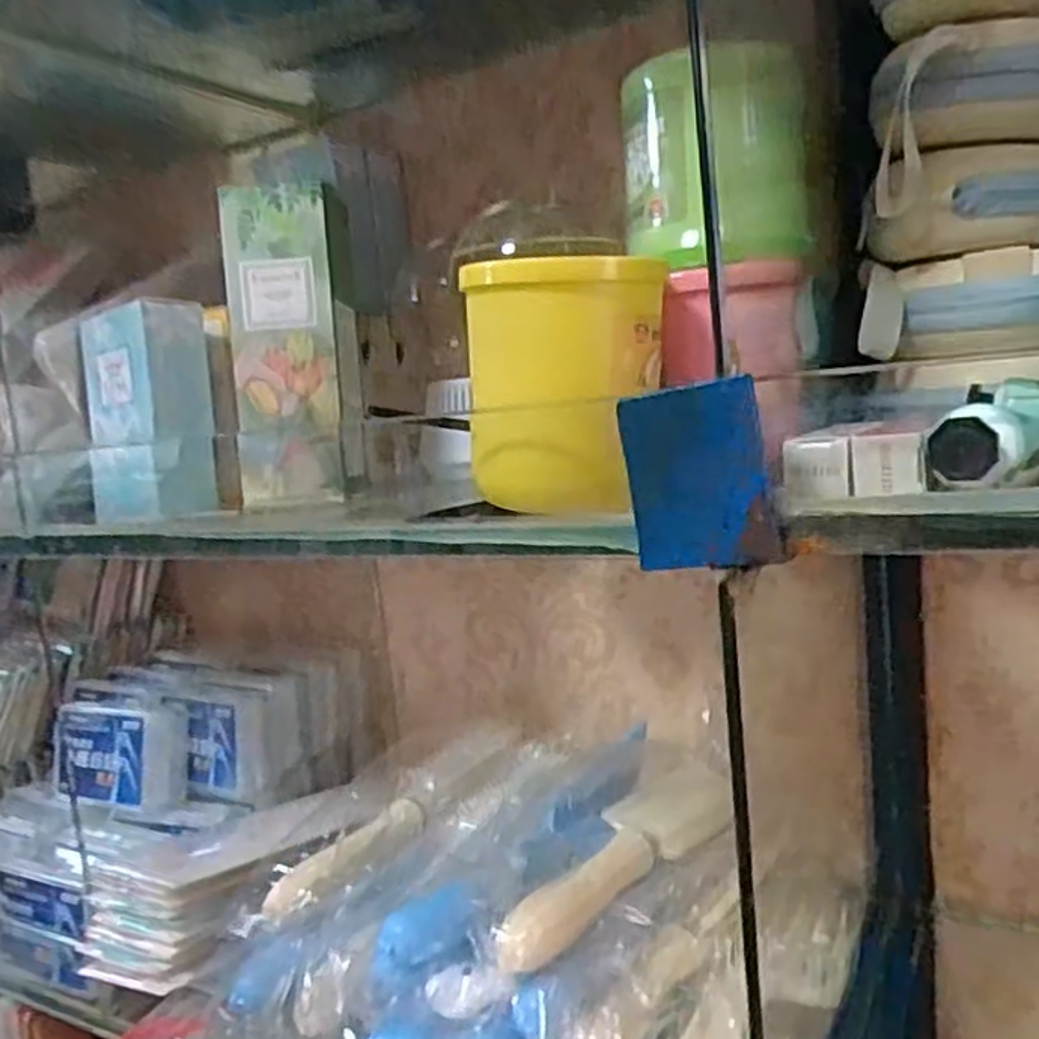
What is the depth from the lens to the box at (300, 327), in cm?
45.2
